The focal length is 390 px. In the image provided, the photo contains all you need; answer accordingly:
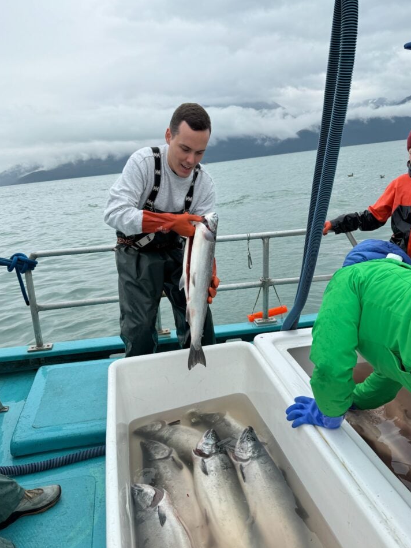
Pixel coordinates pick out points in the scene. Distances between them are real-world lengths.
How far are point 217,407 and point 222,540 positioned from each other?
1162 millimetres

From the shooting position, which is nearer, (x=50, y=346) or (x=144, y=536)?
(x=144, y=536)

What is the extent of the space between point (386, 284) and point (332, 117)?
0.99 m

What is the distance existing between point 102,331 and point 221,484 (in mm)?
6505

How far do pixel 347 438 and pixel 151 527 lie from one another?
3.93ft

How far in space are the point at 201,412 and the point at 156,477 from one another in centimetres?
72

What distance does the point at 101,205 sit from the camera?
34906 millimetres

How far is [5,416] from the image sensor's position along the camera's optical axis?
10.9 ft

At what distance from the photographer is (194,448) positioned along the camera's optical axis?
9.18ft

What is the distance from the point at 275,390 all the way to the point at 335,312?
3.35 feet

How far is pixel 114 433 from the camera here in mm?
2246

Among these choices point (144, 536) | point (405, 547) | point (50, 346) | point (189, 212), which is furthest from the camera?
point (50, 346)

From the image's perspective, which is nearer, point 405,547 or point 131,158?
point 405,547

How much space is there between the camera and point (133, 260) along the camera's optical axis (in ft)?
10.9

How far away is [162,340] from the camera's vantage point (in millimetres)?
4462

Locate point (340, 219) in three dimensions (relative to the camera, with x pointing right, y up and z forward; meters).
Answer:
(1.51, 0.62, 4.36)

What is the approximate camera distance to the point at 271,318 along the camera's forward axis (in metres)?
4.89

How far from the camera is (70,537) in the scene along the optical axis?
2251 millimetres

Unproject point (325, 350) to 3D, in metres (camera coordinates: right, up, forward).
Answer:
(0.58, -0.37, 1.87)

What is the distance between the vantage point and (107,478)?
6.36ft

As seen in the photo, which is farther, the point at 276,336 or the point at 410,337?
the point at 276,336

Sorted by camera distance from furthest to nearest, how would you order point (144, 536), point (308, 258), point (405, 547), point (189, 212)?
point (189, 212) → point (308, 258) → point (144, 536) → point (405, 547)

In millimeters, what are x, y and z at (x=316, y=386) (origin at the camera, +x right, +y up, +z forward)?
(560, -565, 1955)
